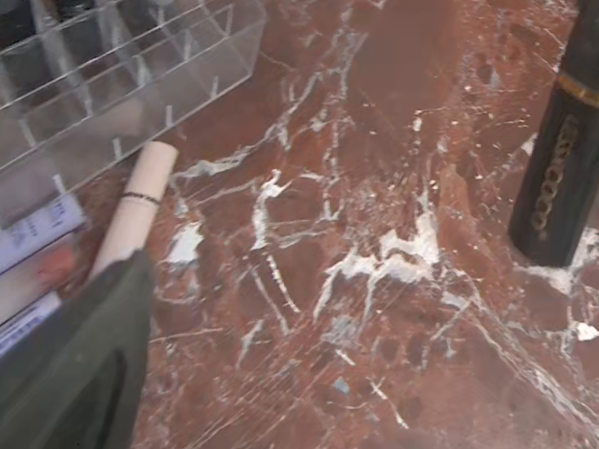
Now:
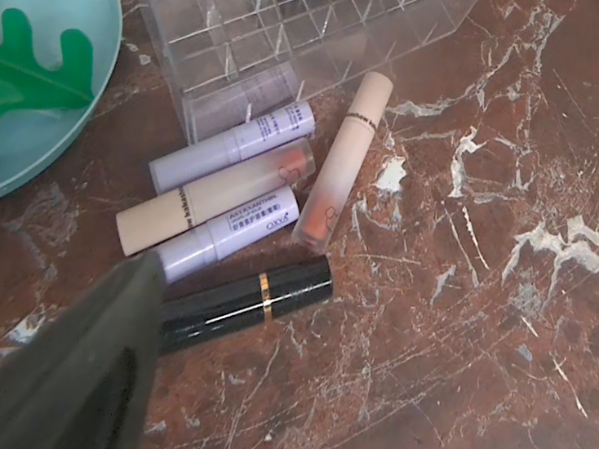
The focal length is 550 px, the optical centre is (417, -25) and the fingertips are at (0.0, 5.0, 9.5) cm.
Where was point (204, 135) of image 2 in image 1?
out of view
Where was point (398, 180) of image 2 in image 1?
[193, 247]
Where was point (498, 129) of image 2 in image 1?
[303, 165]
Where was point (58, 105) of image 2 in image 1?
out of view
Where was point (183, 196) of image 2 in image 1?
out of view
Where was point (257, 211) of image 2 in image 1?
[13, 331]
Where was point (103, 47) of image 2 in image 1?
out of view
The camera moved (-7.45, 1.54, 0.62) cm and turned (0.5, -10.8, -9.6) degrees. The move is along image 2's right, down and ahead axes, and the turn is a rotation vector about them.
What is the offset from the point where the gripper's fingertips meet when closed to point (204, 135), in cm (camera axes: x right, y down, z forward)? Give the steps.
In image 1: out of view, so can't triangulate
Estimated depth ≈ 27.9 cm
Right of the camera ≈ -10.8 cm
Down from the camera ≈ 7.6 cm
Offset = (right, down, depth) − fingertips = (-10.8, 7.6, 27.9) − (0.0, 5.0, 9.5) = (-10.8, 2.6, 18.4) cm
Between the fingers? no
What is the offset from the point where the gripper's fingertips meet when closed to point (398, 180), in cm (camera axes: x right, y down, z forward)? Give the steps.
In image 1: (193, 247)
Lens distortion: small
With the camera's turn undone = (193, 247) rotated by (-0.5, 10.8, 9.6) degrees = (266, 205)
Parallax in x = 266 − 398 = -132 px
Pixels from centre = 266 − 417 = -151 px
Depth = (focal length × move right − pixels from centre × move ahead) / parallax = (550 × (-7.45) − (-151) × 0.62) / (-132) = (-4097.5 − (-93.62)) / (-132) = -4003.88 / (-132) = 30.3 cm
Right of the camera ≈ -1.0 cm
Down from the camera ≈ 10.6 cm
Offset = (right, down, depth) − fingertips = (-1.0, 10.6, 30.3) − (0.0, 5.0, 9.5) = (-1.0, 5.6, 20.8) cm
Between the fingers? no
